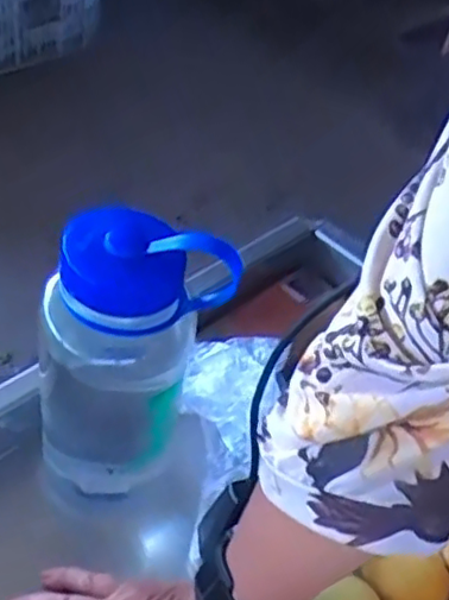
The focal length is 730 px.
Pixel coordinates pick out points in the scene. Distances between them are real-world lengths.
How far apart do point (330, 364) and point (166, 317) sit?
114 mm

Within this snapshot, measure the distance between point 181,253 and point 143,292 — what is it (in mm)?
28

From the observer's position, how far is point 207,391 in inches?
20.95

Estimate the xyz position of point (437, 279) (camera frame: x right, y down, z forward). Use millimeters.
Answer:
(76, -6, 279)

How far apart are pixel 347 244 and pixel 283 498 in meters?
0.404

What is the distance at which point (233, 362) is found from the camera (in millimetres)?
547

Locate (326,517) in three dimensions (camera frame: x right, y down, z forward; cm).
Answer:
(4.6, 9.8, 32.4)

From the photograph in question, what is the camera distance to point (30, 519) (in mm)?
511

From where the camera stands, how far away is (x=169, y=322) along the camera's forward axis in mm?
403

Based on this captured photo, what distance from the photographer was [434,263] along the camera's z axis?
0.279m

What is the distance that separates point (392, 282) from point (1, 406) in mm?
308

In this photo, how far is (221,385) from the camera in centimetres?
53.5

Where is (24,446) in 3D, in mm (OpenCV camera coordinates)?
(-149, 109, 525)

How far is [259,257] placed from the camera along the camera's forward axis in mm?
658

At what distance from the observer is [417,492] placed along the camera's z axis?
0.307 meters

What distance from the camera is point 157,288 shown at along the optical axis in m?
0.389
